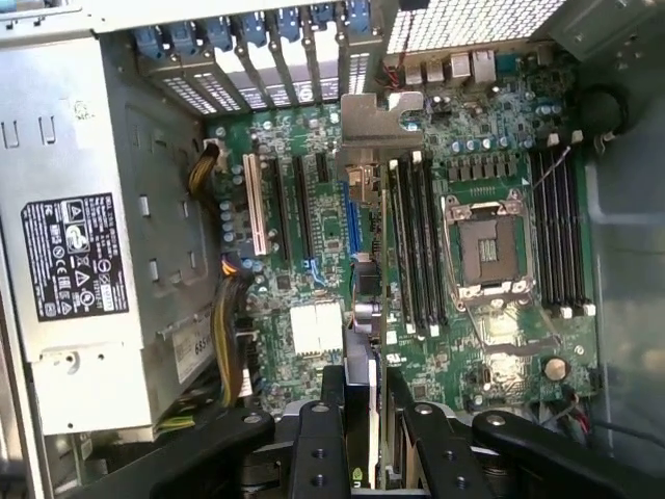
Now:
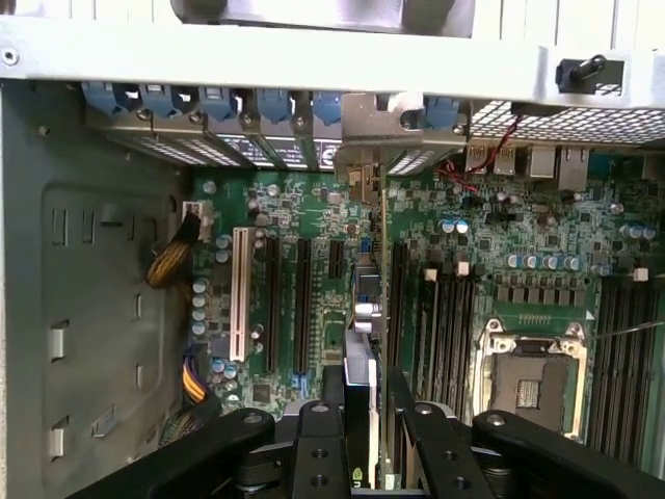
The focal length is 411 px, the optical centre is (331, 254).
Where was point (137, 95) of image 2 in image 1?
[169, 45]
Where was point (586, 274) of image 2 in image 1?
[516, 150]
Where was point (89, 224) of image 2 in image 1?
[149, 139]
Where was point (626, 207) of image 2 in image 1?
[537, 93]
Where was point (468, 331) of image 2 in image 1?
[432, 208]
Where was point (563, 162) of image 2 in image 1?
[475, 62]
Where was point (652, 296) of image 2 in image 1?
[569, 158]
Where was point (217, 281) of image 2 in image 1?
[237, 199]
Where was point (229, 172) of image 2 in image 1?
[233, 118]
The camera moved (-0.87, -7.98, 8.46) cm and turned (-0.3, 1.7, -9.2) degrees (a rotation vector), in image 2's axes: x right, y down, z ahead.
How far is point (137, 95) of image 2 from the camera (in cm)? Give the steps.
Same point in image 1: (169, 45)
Lens distortion: small
Without the rotation = (169, 45) rotated by (0.3, -1.7, 9.2) degrees = (191, 15)
Shift in y = 15 - 95 = -80 px
Pixels from centre = 15 - 254 = -239 px
Depth = (focal length × move down - pixels from centre × move ahead) / shift = (411 × (-7.98) - (-239) × 8.46) / (-80) = (-3279.78 - (-2021.94)) / (-80) = -1257.84 / (-80) = 15.7 cm
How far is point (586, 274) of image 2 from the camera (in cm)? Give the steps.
Same point in image 1: (516, 150)
Lens distortion: small
Without the rotation = (516, 150) rotated by (0.3, -1.7, 9.2) degrees = (516, 179)
Shift in y = 179 - 274 = -95 px
Pixels from centre = 179 - 254 = -75 px
Depth = (focal length × move down - pixels from centre × move ahead) / shift = (411 × (-7.98) - (-75) × 8.46) / (-95) = (-3279.78 - (-634.5)) / (-95) = -2645.28 / (-95) = 27.8 cm
